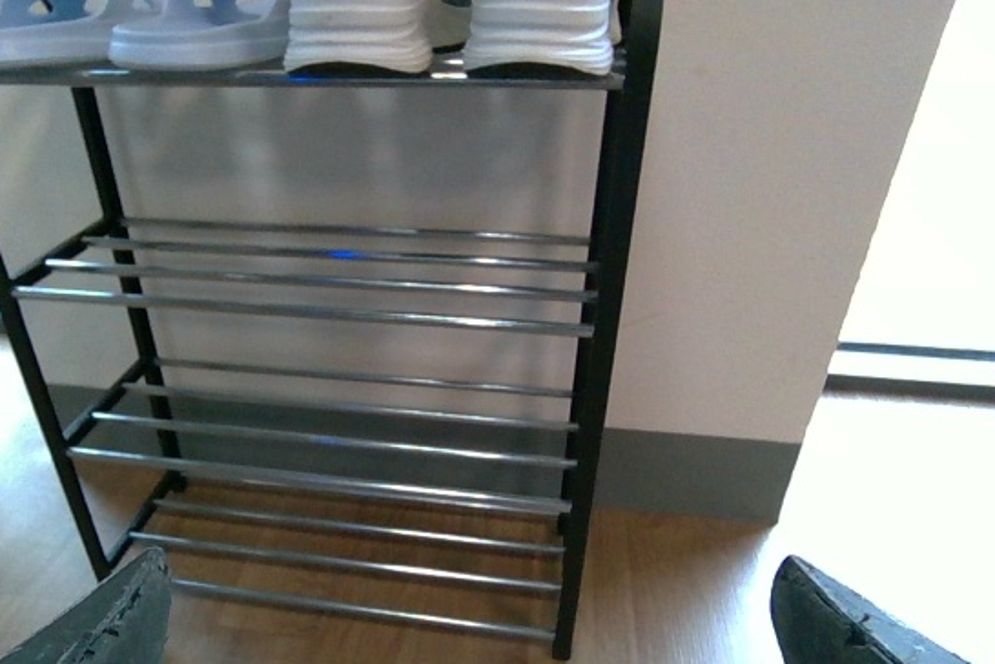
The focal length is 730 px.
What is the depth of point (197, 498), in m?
0.929
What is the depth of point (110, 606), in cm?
8.3
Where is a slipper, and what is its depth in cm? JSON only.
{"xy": [223, 19], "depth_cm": 49.4}
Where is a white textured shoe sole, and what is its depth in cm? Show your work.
Pixel: (547, 20)
Edge pixels: (473, 22), (610, 27)
Size in the image = sqrt((610 - 473)^2 + (27 - 22)^2) = 137 px
Physical size ≈ 7.8 cm
Depth = focal length * physical size / size in the image = 730 * 7.8 / 137 = 41.6 cm
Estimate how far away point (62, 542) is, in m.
0.915
